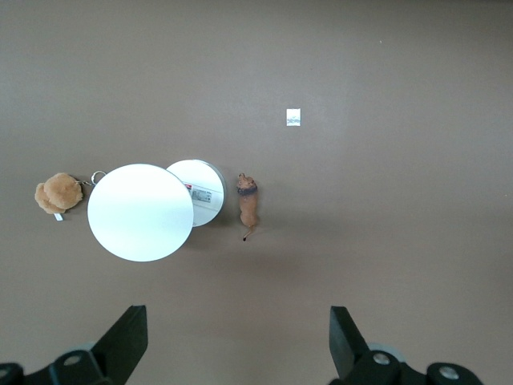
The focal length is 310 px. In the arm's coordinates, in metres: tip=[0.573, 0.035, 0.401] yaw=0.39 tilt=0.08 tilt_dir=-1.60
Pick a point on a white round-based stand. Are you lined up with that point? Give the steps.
White round-based stand: pixel (203, 180)
Going straight down, the gripper lands at: (260, 194)
Gap right in the picture ~ -0.096 m
Gap up in the picture ~ 0.030 m
Picture right, in the arm's axes = (cos(yaw), sin(yaw)) = (cos(0.39), sin(0.39)) = (0.925, 0.380)
Picture up, in the arm's axes = (-sin(yaw), cos(yaw)) = (-0.380, 0.925)
Move = gap right * picture right + gap up * picture up = -0.096 * (0.925, 0.380) + 0.030 * (-0.380, 0.925) = (-0.100, -0.009) m
Target = tip + move = (0.573, 0.035) + (-0.100, -0.009) = (0.473, 0.026) m
Length of the move = sqrt((-0.100)**2 + (-0.009)**2) = 0.100 m
Lined up (within 0.02 m)? 0.100 >= 0.02, so no
